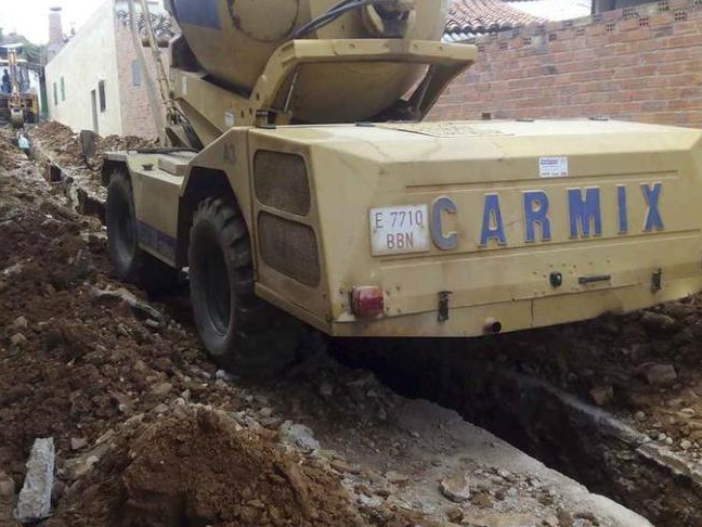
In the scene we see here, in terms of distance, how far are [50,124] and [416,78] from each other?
112 feet

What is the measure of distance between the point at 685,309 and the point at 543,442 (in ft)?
4.06

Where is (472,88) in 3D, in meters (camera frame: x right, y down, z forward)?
(1.23, -1.77, 8.50)

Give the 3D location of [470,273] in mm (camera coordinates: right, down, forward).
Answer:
(524, 45, 3683)

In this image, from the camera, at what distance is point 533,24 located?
25.6 feet

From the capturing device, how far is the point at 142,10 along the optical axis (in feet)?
21.3

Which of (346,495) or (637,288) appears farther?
(637,288)

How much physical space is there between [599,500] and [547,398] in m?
1.13

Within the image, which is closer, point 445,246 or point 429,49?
point 445,246

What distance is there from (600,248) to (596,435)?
1037mm

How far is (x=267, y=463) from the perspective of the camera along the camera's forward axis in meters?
2.90

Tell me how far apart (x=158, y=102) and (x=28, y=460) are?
4.19 meters

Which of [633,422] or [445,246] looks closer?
[445,246]

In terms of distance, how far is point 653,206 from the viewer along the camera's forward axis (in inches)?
162

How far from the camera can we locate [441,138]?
150 inches

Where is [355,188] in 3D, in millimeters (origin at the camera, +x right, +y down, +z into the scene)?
(19, -313, 3455)

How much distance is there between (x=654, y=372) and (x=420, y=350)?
138 cm

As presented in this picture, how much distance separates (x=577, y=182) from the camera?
154 inches

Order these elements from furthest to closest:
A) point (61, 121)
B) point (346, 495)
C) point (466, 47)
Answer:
point (61, 121), point (466, 47), point (346, 495)

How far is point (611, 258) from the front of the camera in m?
4.01

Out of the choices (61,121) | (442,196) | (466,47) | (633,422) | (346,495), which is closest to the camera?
(346,495)

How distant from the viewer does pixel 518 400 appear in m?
4.80

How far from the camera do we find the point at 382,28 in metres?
4.71
